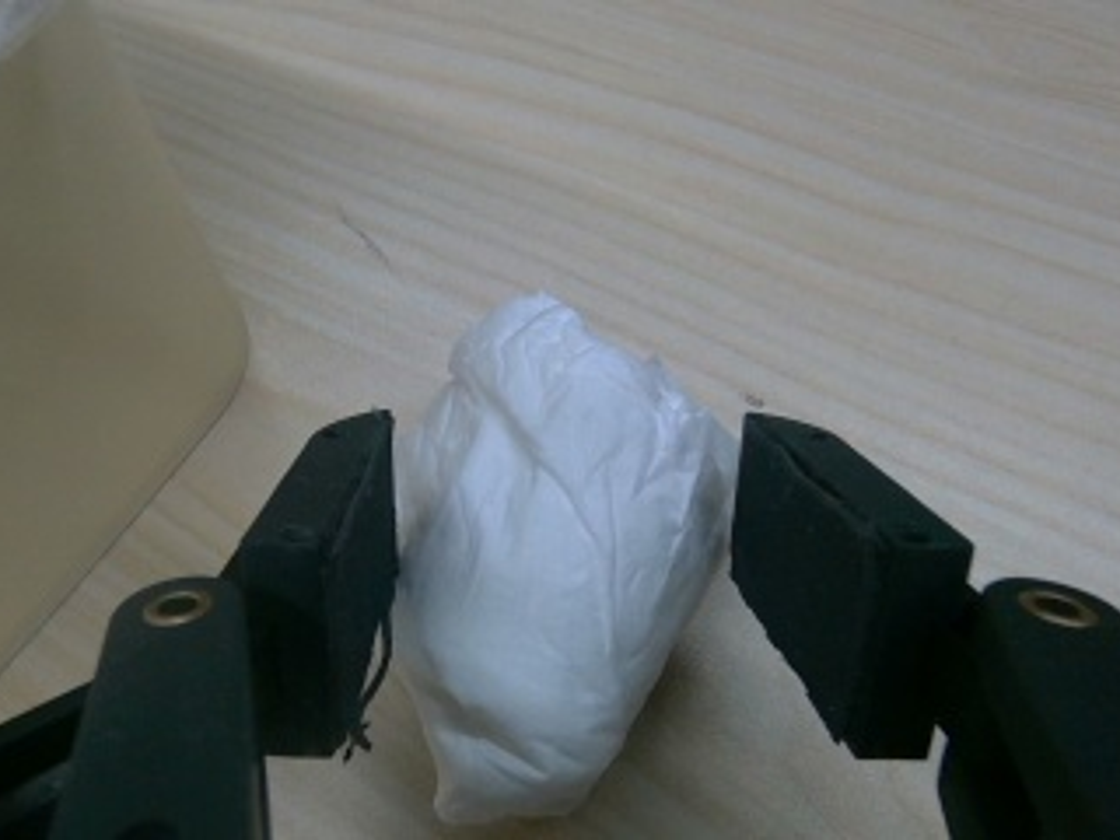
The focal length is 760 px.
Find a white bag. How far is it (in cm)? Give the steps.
Position in the image: (565, 463)
Opposite edges: (431, 743), (636, 361)
Size in the image = √((636 - 431)² + (743 - 361)²) = 434 px
Physical size ≈ 5.1 cm
Distance from the camera = focal length × physical size / size in the image = 760 × 5.1 / 434 = 8.9 cm
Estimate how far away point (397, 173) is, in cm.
18.0
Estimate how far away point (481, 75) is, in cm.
19.5
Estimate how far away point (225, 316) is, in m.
0.14
